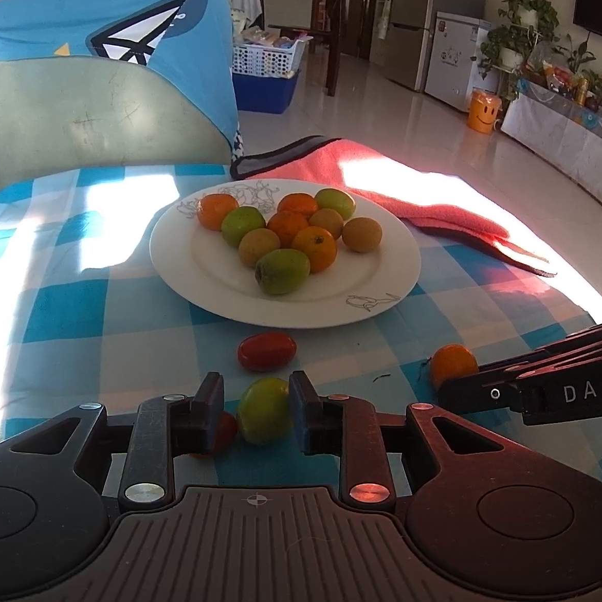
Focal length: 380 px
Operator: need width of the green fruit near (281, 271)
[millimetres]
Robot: 36
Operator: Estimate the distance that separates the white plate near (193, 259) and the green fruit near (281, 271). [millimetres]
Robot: 70
